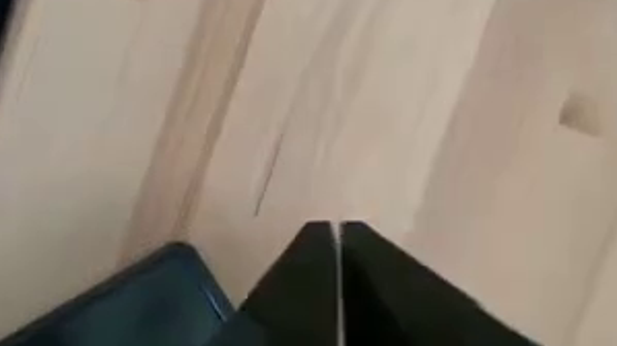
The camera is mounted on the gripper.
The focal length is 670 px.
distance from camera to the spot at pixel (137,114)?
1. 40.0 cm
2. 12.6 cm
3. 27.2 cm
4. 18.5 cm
3
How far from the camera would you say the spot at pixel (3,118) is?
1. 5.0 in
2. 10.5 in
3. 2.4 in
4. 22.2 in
2
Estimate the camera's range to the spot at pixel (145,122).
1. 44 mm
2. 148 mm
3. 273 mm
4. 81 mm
3
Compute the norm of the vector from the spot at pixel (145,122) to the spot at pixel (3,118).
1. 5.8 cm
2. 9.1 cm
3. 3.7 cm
1
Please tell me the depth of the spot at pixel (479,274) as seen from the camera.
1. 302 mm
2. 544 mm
1
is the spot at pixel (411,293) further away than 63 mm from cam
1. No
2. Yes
2
